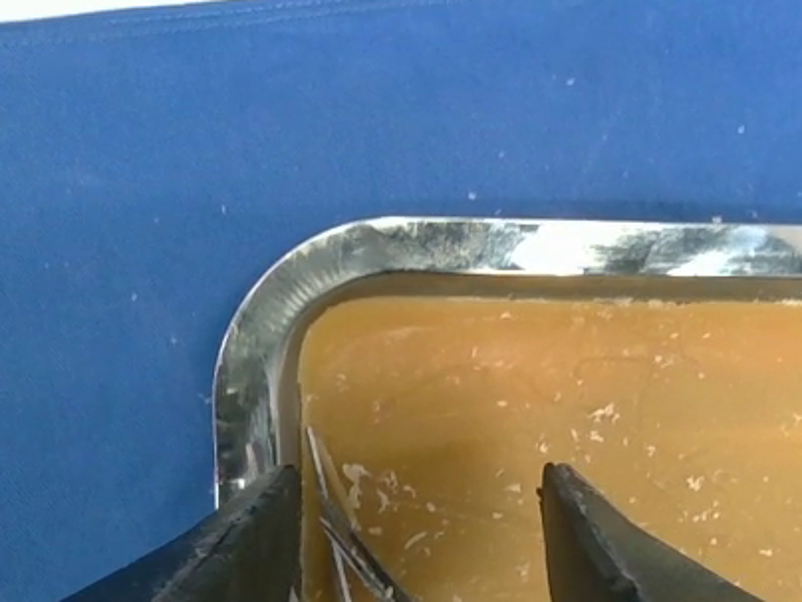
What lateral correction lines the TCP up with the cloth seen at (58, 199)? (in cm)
7.6 cm to the left.
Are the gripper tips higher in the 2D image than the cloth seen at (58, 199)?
No.
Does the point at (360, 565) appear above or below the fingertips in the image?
Below.
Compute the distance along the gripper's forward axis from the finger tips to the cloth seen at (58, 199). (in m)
0.049 m.
